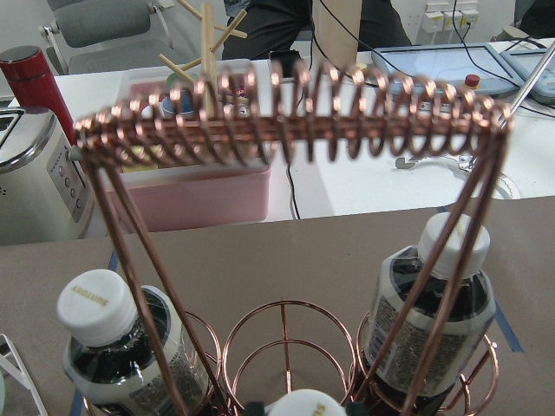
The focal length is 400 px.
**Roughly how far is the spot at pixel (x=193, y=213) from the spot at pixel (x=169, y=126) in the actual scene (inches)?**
They're about 21.0 inches apart.

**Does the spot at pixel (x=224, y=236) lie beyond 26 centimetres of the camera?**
Yes

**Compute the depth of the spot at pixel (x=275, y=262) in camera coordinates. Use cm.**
Roughly 45.6 centimetres.

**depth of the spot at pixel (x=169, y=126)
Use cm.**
Its depth is about 8.5 centimetres.

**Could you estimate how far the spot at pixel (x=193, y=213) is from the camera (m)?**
The camera is 0.608 metres from the spot at pixel (x=193, y=213).

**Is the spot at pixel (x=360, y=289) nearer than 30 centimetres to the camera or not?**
No

